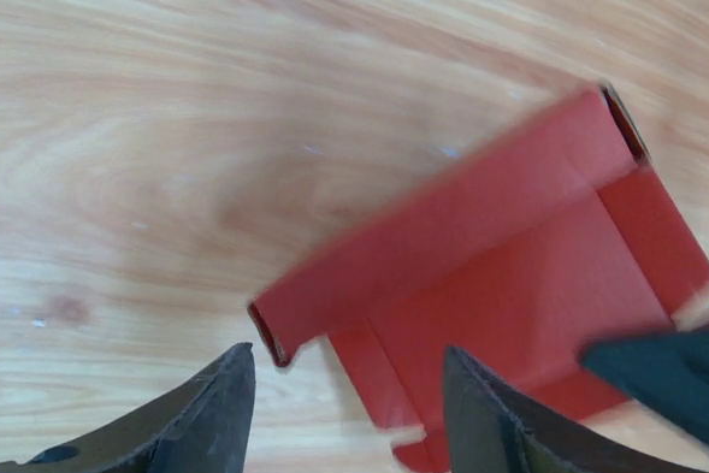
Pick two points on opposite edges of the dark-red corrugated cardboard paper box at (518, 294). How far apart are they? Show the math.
Real size ≈ 15.1 cm
Edge pixels: (359, 393), (672, 200)
Size in pixels = sqrt((672 - 359)^2 + (393 - 200)^2) = 368 px
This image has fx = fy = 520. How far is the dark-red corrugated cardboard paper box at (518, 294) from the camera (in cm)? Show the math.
Depth = focal length * real size / size in pixels = 520 * 15.1 / 368 = 21.3 cm
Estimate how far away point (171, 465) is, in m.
0.08
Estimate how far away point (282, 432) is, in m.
0.26
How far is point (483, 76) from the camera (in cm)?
28.1
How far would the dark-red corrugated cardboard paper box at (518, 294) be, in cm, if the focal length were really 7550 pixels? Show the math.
Depth = focal length * real size / size in pixels = 7550 * 15.1 / 368 = 309.8 cm
